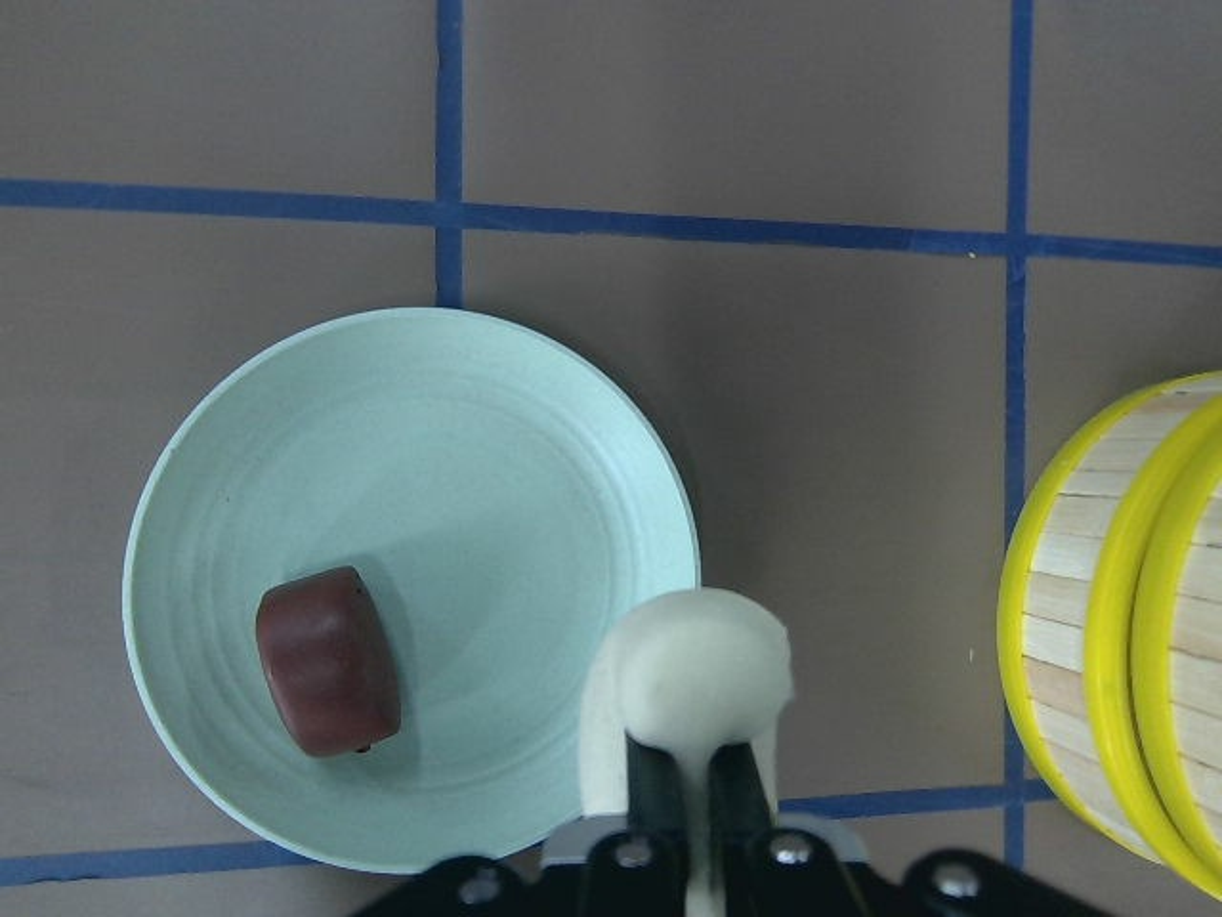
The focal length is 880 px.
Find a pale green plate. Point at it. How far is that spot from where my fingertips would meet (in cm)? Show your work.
Where the fingertips would meet: at (684, 778), depth ≈ 16.0 cm
Pale green plate: at (440, 449), depth ≈ 33.8 cm
Ahead = object depth - fingertip depth = 33.8 - 16.0 = 17.8 cm
Right of the fingertips ≈ -8.0 cm
Down from the fingertips ≈ -6.1 cm
Straight-line distance = √(ahead² + right² + down²) = √(17.8² + (-8.0)² + (-6.1)²) = 20.4 cm
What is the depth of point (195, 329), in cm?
32.4
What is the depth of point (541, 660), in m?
0.344
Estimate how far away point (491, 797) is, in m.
0.329
